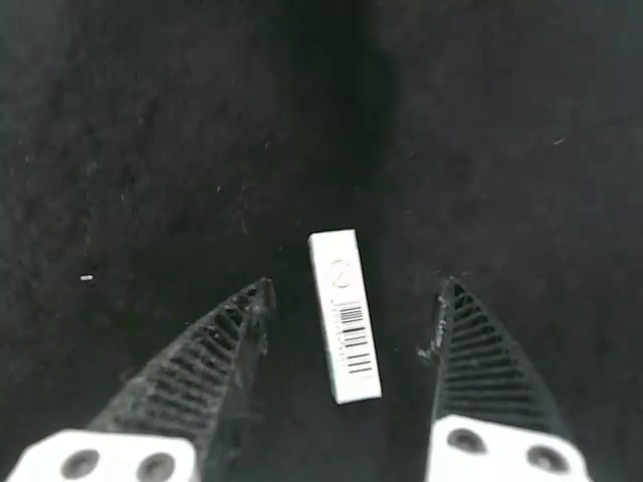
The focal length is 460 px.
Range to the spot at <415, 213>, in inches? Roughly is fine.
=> Close to 7in.
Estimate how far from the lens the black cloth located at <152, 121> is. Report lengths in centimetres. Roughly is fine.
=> 18cm.
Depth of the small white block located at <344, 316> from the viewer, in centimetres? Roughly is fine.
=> The small white block located at <344, 316> sits about 17cm away.
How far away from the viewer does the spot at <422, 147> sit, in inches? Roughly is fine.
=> Roughly 7in.
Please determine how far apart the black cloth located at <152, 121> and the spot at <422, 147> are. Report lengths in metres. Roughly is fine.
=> The distance is about 0.11m.
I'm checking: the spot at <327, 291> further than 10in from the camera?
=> No
